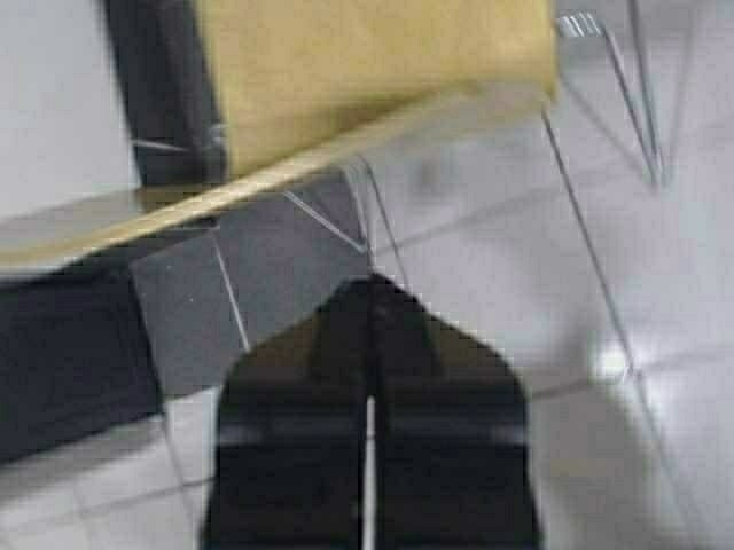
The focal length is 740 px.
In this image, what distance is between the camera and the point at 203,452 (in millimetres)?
1291

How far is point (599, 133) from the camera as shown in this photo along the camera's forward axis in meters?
1.00

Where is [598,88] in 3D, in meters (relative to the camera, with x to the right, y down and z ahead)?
(0.271, -0.234, 1.001)

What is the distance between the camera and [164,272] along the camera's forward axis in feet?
4.17

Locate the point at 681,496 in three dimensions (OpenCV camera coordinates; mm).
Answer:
(379, 315, 987)

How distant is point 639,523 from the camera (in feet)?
3.32

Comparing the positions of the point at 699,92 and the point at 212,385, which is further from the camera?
the point at 212,385

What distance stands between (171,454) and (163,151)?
20.94 inches

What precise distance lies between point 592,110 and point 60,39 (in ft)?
2.41

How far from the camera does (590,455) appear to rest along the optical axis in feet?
3.39

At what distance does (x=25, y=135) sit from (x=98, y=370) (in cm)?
40.9

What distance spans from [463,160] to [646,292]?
314 millimetres

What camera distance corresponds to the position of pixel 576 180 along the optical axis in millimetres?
1016

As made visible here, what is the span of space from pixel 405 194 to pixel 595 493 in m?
0.51

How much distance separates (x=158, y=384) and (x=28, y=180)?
1.592ft

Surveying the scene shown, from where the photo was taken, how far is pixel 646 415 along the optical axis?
99.8 centimetres

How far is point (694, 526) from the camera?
0.98 meters

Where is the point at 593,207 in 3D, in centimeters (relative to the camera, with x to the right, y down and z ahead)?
(26.6, -7.2, 100.8)

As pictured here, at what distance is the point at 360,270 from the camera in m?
1.15
